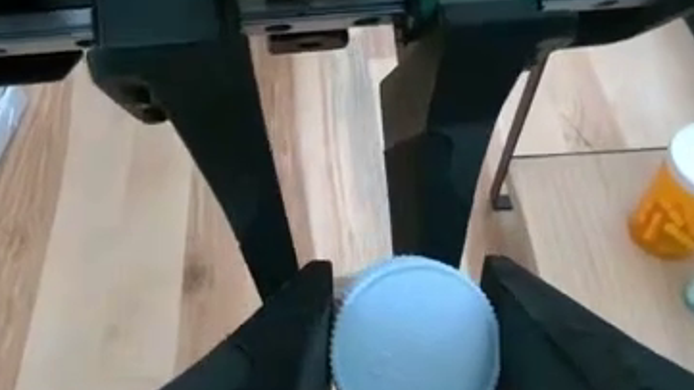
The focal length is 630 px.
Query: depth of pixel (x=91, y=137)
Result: 445 mm
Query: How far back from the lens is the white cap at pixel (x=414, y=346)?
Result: 91 mm
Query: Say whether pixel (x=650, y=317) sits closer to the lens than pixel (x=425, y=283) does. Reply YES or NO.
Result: NO
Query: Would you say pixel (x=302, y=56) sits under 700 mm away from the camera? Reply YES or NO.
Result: YES
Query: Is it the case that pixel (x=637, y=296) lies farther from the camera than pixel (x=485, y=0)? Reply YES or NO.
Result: YES
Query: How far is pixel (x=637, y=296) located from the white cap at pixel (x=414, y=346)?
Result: 278 mm
